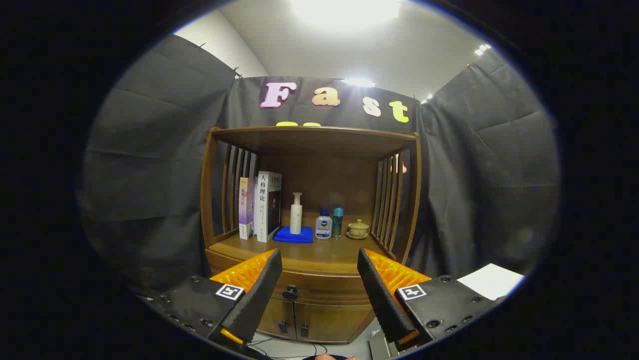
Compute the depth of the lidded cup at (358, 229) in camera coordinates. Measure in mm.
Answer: 587 millimeters, roughly.
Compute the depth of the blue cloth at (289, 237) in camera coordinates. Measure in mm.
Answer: 531 millimeters, roughly.
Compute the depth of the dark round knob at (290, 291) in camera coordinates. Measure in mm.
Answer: 311 millimeters, roughly.
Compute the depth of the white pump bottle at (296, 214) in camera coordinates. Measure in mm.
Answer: 590 millimeters, roughly.
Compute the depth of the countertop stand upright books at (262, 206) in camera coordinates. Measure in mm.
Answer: 495 millimeters, roughly.
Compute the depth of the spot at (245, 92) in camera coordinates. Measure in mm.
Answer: 1026 millimeters, roughly.
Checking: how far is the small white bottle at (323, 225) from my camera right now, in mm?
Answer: About 581 millimeters from the camera.
